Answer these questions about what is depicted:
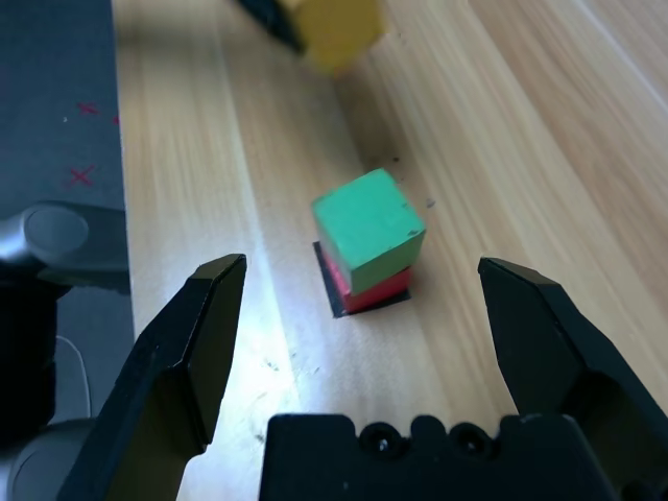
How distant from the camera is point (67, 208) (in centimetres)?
45.3

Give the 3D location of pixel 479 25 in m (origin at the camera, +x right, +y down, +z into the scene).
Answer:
(0.130, -0.195, 0.352)

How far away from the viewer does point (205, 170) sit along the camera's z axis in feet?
1.021

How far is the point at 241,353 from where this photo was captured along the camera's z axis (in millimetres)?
253

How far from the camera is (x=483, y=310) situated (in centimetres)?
25.5

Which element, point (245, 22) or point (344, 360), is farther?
point (245, 22)

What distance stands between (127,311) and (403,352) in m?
1.011

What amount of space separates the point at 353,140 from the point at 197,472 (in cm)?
24.3

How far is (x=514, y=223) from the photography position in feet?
0.911

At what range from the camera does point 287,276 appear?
0.272 metres

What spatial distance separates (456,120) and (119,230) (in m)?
0.387

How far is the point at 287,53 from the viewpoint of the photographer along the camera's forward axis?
35.5 cm

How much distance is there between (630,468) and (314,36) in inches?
7.42

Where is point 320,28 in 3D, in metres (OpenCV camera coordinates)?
(-0.004, -0.102, 0.187)

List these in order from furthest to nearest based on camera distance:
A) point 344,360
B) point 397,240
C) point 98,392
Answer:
point 98,392
point 344,360
point 397,240

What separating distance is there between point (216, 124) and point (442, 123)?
177 mm

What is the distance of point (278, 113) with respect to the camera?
330mm

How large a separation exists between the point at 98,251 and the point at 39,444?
0.195 metres

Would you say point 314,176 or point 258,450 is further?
point 314,176

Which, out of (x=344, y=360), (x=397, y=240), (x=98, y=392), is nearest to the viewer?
(x=397, y=240)

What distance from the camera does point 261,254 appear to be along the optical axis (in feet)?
0.919

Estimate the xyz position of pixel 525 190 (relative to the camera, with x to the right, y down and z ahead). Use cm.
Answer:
(13.8, -4.2, 28.7)

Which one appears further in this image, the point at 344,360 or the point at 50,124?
the point at 50,124
